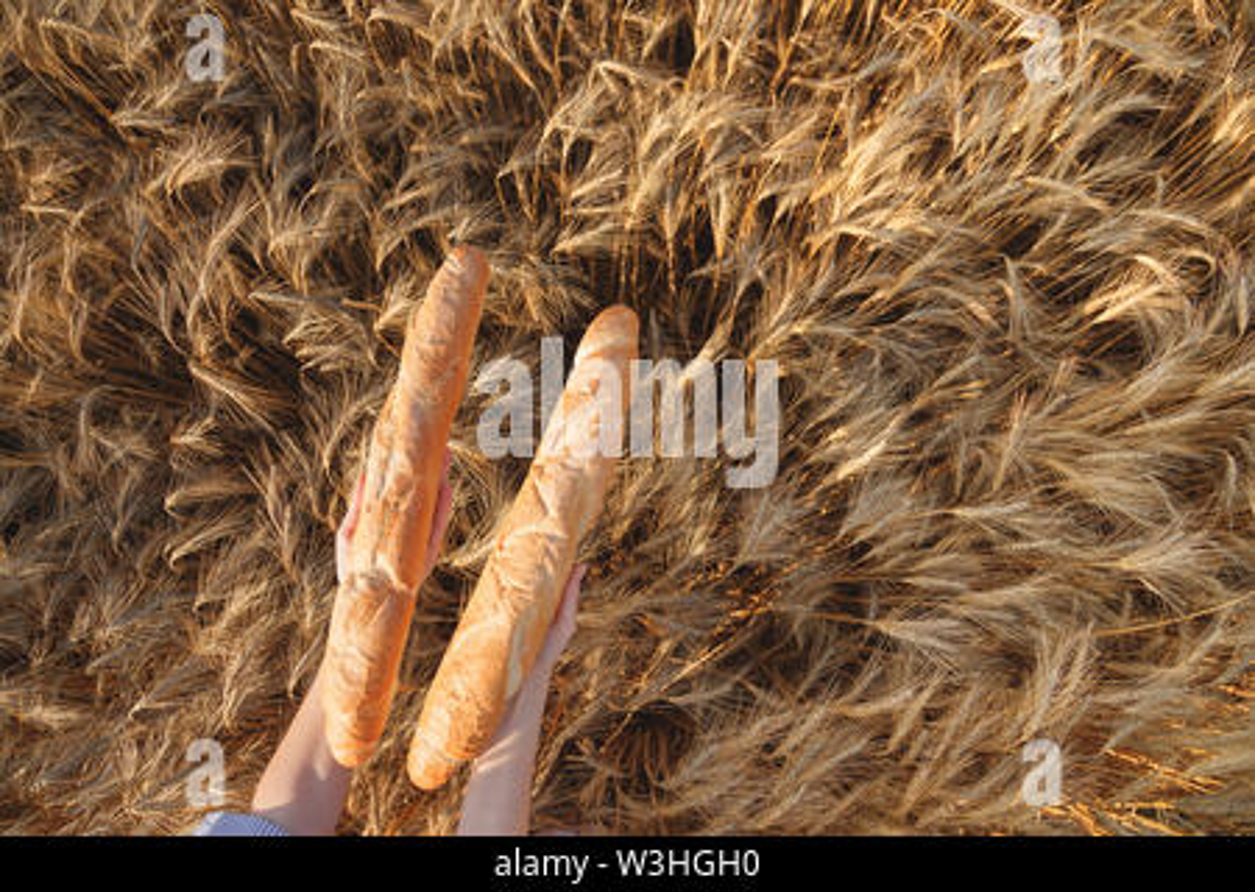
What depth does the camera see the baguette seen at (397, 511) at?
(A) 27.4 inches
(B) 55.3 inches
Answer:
(A)
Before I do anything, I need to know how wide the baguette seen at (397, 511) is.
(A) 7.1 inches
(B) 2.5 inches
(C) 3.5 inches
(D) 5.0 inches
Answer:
(B)
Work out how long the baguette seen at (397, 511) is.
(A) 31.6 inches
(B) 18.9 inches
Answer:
(B)
